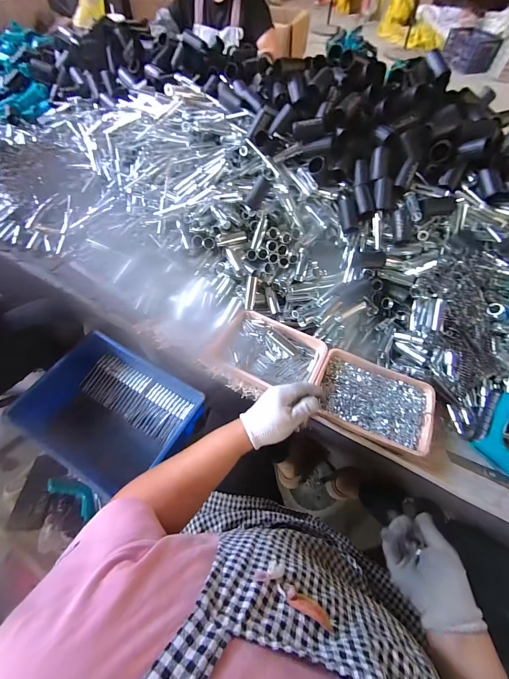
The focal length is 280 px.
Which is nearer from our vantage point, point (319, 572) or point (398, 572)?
point (319, 572)

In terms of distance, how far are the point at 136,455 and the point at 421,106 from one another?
1.057 meters

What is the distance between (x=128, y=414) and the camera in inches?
31.52

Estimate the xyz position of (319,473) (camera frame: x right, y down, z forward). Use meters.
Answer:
(0.225, 0.468, 0.977)

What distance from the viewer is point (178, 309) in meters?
0.610

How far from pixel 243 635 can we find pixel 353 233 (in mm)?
636

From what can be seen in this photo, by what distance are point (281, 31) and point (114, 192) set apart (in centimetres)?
189.1

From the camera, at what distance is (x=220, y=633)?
0.609ft

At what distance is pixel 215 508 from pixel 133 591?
0.356m

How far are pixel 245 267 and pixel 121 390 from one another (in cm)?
53.1

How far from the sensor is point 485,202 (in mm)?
548

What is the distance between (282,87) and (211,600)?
81.4cm

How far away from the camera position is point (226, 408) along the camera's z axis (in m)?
0.645

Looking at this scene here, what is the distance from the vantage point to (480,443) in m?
0.474

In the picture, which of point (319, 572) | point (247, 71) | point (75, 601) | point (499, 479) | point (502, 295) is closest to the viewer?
point (75, 601)

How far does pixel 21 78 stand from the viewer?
913mm

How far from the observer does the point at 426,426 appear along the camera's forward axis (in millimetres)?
477

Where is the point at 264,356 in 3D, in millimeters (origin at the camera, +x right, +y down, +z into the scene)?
(20, 33, 563)

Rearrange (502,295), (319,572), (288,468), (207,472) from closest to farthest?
1. (319,572)
2. (207,472)
3. (502,295)
4. (288,468)

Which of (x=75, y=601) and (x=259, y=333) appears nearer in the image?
(x=75, y=601)

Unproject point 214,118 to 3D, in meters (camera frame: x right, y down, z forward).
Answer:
(-0.091, -0.496, 0.629)

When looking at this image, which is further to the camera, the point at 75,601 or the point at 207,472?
the point at 207,472

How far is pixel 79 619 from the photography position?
16.9cm
